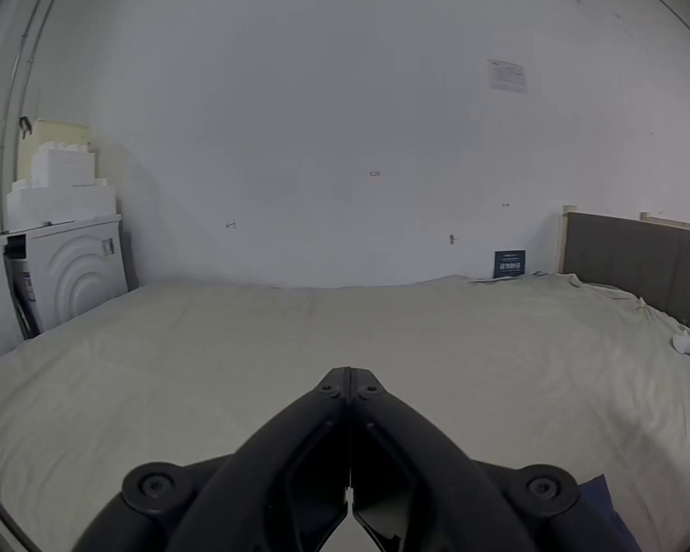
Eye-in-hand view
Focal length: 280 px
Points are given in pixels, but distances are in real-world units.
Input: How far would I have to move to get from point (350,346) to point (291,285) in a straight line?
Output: approx 64.2 centimeters
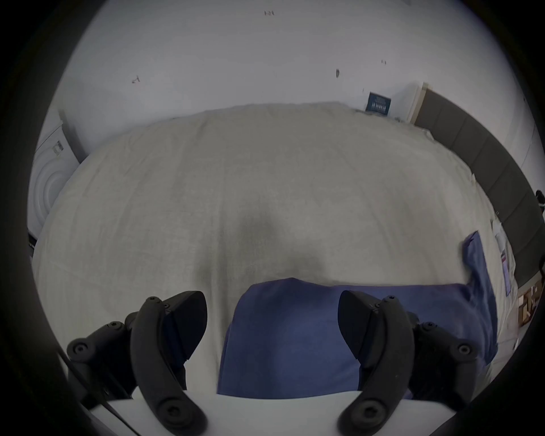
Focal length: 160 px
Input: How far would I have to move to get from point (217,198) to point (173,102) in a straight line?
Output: approx 72.9 centimeters
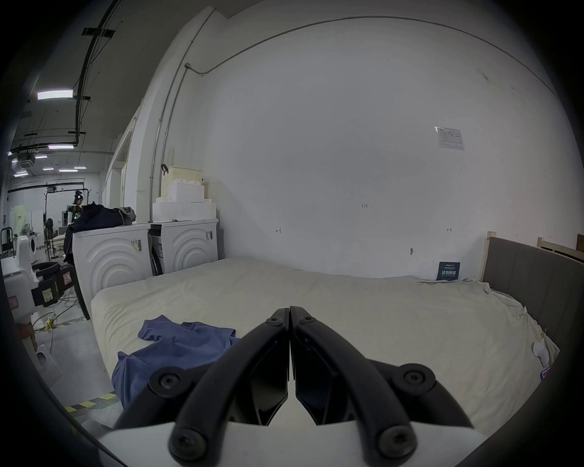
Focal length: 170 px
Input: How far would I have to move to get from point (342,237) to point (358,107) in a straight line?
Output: approx 98.0 centimeters
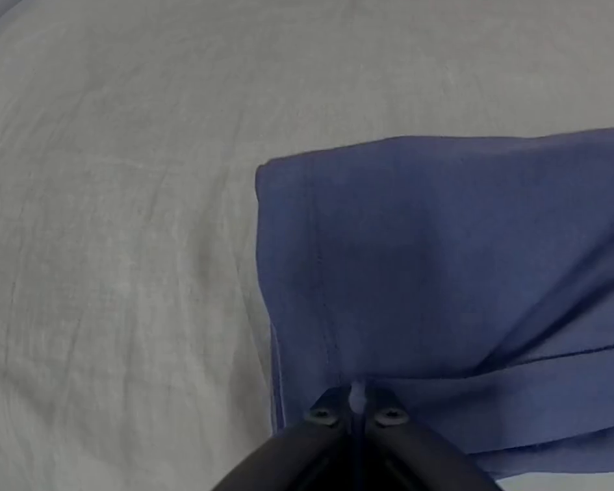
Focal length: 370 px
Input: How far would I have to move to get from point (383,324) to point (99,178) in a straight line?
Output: approx 17.5 centimeters
